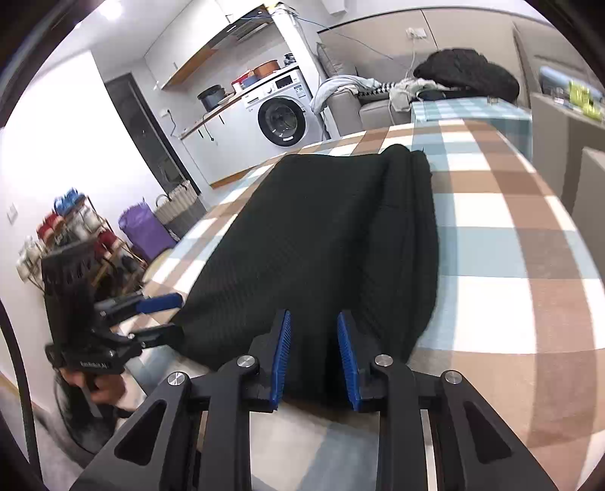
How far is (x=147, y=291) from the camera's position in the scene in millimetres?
406

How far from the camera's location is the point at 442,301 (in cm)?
15.4

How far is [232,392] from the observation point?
0.06m

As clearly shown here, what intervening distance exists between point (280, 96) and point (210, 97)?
3.199 ft

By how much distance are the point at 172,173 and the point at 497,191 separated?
10.956 ft

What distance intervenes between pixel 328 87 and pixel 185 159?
207.5cm

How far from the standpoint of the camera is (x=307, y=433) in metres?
0.13

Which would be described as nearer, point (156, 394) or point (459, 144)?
point (156, 394)

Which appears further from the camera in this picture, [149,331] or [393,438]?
[149,331]

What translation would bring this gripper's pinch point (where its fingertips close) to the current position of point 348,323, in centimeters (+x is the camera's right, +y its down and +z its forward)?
(1.6, -0.7, -2.5)

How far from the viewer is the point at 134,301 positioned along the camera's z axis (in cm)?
19.1

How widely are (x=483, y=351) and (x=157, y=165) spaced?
134.45 inches

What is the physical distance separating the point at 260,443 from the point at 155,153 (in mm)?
3316

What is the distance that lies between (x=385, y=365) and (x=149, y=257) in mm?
1668

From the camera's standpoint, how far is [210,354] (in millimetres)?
165

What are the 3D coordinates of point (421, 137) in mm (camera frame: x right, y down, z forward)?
(225, -253, 387)

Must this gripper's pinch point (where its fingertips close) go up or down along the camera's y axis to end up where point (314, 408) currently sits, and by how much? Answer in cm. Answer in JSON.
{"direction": "down", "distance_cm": 6.7}

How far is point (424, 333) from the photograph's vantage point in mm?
145

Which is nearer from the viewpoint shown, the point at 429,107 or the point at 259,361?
the point at 259,361

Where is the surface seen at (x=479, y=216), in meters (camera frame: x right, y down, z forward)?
(0.172, -0.045, 0.188)

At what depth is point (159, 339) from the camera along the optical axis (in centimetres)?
15.8

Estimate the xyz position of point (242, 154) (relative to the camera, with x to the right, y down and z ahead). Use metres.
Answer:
(-0.755, -1.176, 2.292)

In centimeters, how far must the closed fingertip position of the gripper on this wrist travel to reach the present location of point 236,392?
7.2

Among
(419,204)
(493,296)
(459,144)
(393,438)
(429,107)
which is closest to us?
(393,438)

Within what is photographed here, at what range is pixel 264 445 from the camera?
0.422 feet

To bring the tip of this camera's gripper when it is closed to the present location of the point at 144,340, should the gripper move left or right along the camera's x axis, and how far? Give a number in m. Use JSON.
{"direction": "left", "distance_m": 0.140}

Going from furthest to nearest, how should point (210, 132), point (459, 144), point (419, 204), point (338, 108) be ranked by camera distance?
point (210, 132) > point (338, 108) > point (459, 144) > point (419, 204)
